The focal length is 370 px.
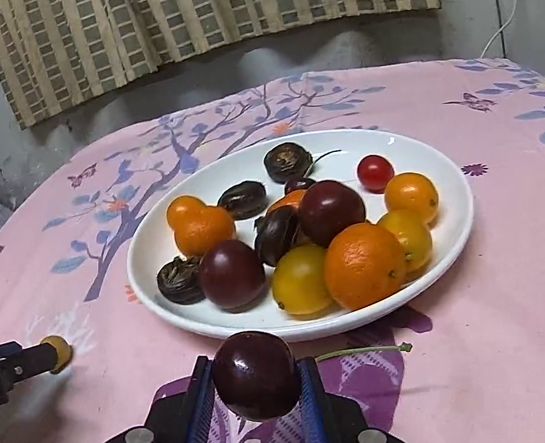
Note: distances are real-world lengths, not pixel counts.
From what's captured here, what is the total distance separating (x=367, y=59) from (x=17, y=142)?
135.0cm

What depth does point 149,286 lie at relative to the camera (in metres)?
0.239

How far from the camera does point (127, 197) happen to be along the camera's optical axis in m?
0.449

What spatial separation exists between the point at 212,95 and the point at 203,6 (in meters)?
0.307

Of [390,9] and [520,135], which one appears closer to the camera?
[520,135]

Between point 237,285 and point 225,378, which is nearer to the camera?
point 225,378

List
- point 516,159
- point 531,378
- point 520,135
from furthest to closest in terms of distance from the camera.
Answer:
point 520,135 > point 516,159 > point 531,378

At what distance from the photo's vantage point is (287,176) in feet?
1.133

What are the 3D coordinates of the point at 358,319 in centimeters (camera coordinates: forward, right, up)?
(16.4, 3.9, -4.4)

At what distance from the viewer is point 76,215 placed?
0.456 m

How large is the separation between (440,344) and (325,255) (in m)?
0.077

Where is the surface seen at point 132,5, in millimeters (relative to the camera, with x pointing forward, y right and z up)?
(841, -362, 597)

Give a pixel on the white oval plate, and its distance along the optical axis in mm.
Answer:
[449,164], 260 mm

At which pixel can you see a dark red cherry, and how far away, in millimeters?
(255, 375), 109 millimeters

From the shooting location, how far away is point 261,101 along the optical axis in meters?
0.598

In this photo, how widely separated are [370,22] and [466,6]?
0.304m

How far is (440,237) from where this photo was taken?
0.227 meters

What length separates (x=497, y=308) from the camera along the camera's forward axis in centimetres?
17.7

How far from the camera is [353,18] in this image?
94.8cm
